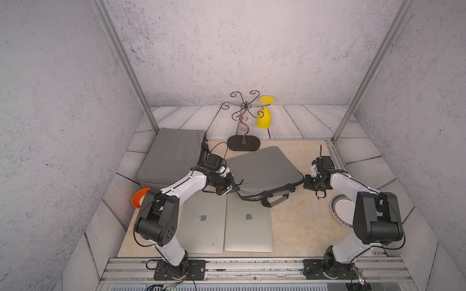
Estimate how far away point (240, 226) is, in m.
0.858
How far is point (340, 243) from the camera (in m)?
0.621
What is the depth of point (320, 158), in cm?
79.4
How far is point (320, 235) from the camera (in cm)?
83.7
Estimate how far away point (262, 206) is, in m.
0.912
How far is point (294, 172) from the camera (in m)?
1.032
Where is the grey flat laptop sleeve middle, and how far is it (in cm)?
(167, 159), 102.7 cm
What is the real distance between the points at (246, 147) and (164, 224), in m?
0.786
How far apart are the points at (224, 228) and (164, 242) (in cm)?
41.8
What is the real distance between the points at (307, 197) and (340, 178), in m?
0.365
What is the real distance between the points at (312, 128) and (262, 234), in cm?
76.3
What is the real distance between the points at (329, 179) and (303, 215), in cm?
30.0
